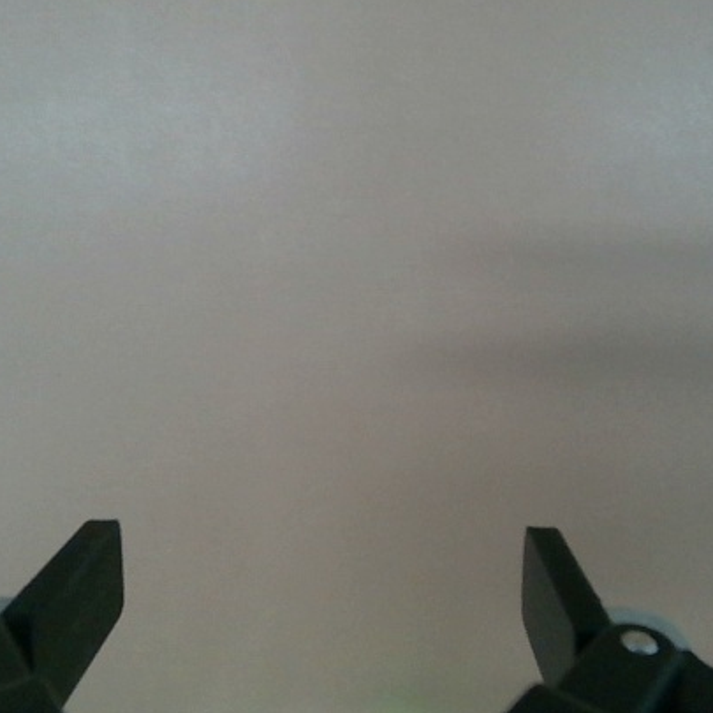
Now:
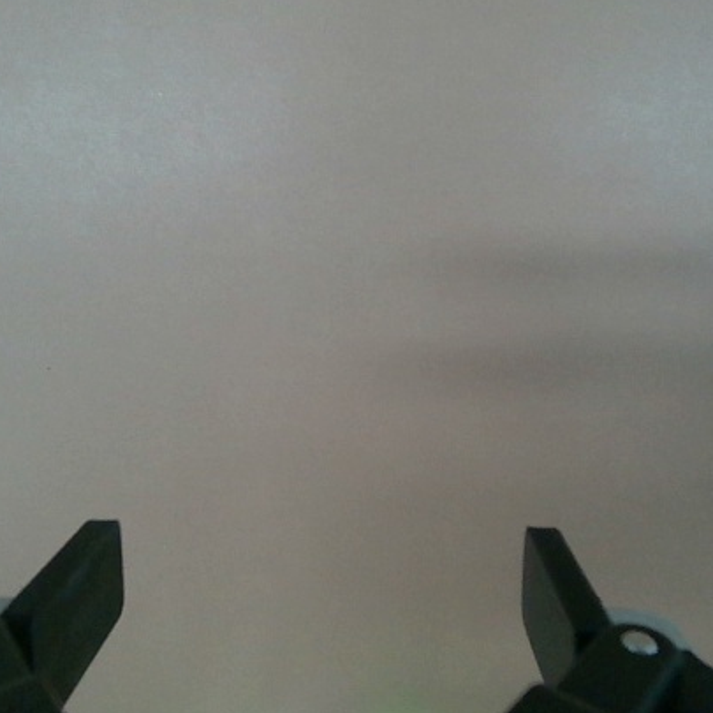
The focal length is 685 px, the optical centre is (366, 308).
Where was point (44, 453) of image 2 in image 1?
[55, 456]
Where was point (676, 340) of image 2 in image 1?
[680, 356]
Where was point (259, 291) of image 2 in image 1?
[264, 302]
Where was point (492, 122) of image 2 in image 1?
[497, 137]
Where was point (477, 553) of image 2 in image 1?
[477, 563]
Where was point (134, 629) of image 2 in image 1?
[140, 628]
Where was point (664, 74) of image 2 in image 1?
[672, 90]
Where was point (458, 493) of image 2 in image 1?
[459, 504]
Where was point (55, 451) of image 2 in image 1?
[65, 454]
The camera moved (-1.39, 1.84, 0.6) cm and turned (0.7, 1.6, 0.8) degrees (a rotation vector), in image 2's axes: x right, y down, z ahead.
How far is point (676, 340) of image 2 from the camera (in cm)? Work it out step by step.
Same point in image 1: (680, 356)
Lens distortion: small
Without the rotation = (680, 356) rotated by (-0.7, -1.6, -0.8) degrees = (658, 360)
Disparity in y = 360 − 340 = 20 px
Pixels from centre = 360 − 308 = 52 px
Depth = (focal length × move down − pixels from centre × move ahead) / disparity = (685 × 1.84 − 52 × 0.6) / 20 = (1260.4 − 31.2) / 20 = 1229.2 / 20 = 61.5 cm
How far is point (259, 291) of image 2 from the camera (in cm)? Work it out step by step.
Same point in image 1: (264, 302)
Lens distortion: small
Without the rotation = (264, 302) rotated by (-0.7, -1.6, -0.8) degrees = (244, 312)
Disparity in y = 312 − 291 = 21 px
Pixels from centre = 312 − 308 = 4 px
Depth = (focal length × move down − pixels from centre × move ahead) / disparity = (685 × 1.84 − 4 × 0.6) / 21 = (1260.4 − 2.4) / 21 = 1258 / 21 = 59.9 cm
